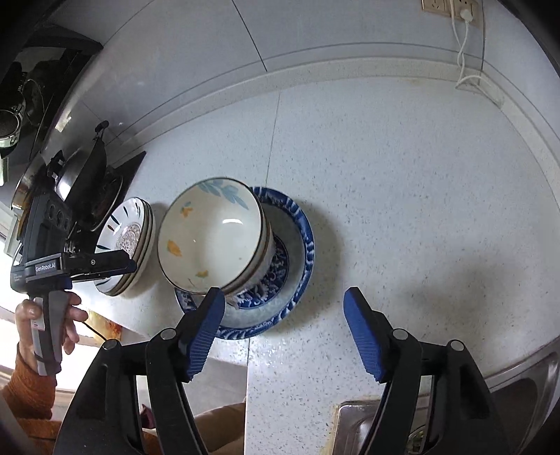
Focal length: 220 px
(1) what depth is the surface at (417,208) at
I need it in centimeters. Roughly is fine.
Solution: 21 centimeters, roughly.
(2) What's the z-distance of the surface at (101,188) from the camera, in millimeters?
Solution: Approximately 443 millimeters.
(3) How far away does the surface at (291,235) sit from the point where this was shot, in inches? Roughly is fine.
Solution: The surface at (291,235) sits about 9 inches away.
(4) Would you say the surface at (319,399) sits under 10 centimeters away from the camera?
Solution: No
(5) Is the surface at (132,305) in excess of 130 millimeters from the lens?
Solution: Yes
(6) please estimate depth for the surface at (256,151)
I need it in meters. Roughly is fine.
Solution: Around 0.34 meters.
